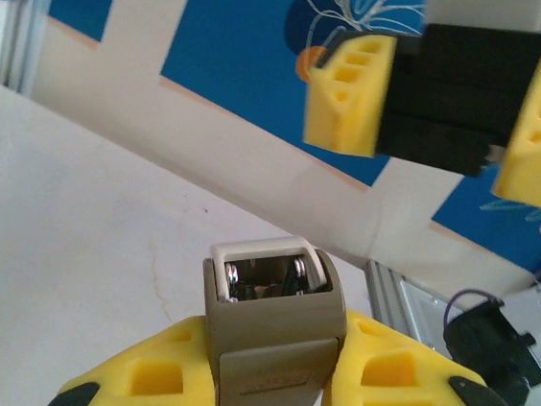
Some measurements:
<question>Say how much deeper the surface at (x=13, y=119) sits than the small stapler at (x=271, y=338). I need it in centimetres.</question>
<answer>48.3 centimetres</answer>
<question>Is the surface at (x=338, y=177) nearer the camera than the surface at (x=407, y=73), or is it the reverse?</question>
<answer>the surface at (x=407, y=73)</answer>
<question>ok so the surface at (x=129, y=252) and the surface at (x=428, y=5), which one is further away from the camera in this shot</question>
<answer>the surface at (x=129, y=252)</answer>
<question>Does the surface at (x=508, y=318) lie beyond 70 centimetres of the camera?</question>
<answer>nope</answer>
